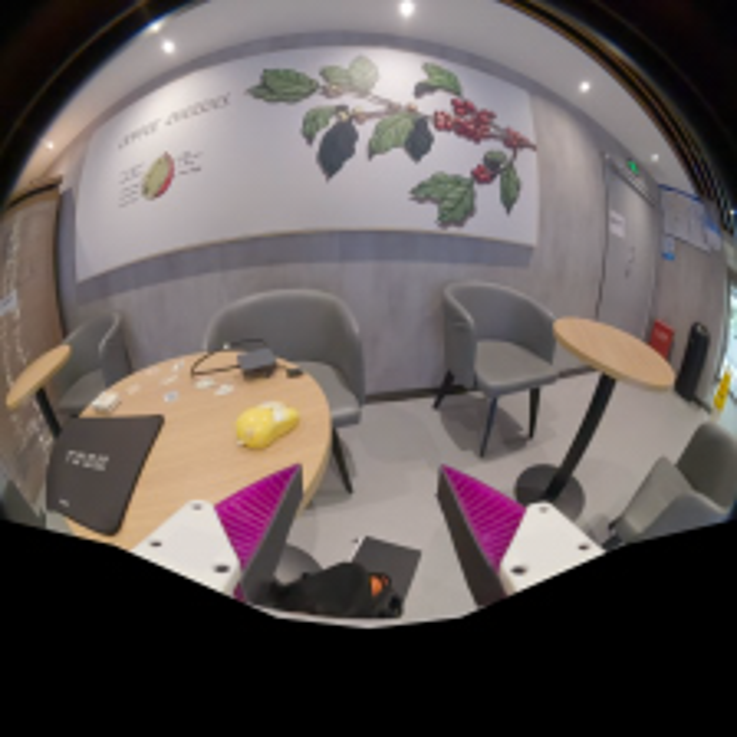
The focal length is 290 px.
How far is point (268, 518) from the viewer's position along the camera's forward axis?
101 mm

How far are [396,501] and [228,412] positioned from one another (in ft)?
3.457

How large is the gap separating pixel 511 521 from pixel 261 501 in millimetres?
106

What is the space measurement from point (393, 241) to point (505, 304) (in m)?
0.754

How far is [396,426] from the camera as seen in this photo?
170.7cm

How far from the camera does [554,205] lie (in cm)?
139.5

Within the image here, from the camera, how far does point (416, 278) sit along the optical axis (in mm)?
1519

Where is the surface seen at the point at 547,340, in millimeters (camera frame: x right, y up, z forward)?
(1004, 151, 1390)

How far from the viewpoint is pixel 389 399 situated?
6.185 feet

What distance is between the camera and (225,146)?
0.942 metres

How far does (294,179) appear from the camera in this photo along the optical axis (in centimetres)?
112.2

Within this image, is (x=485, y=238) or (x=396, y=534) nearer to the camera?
(x=396, y=534)

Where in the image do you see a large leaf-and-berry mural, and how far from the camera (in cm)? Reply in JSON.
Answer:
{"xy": [389, 126], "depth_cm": 104.0}

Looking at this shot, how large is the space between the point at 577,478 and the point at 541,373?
0.684m

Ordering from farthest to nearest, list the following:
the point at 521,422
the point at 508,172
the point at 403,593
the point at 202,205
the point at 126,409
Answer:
the point at 521,422 > the point at 508,172 > the point at 202,205 > the point at 403,593 > the point at 126,409

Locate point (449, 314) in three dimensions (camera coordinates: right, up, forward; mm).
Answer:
(388, 258, 1343)

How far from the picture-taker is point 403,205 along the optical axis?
1.277 m

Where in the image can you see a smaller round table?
(616, 350)

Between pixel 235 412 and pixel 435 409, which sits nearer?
pixel 235 412
